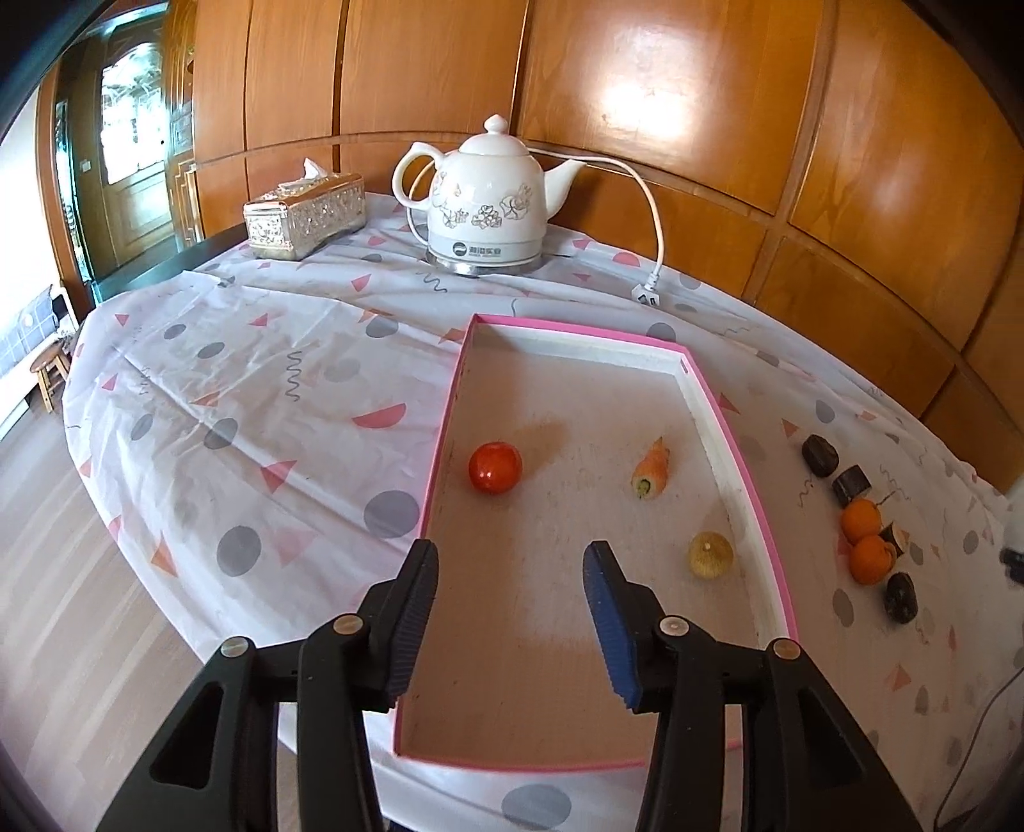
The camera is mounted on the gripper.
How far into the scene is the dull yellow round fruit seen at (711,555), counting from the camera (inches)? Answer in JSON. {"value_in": 7.3}
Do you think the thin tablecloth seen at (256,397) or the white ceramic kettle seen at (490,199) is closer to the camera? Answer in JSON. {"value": "thin tablecloth"}
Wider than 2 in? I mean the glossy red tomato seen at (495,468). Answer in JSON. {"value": false}
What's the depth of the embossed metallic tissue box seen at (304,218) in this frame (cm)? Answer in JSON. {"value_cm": 43.0}
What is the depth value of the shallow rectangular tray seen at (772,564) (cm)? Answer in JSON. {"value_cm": 17.6}
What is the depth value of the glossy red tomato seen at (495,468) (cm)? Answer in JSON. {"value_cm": 20.9}
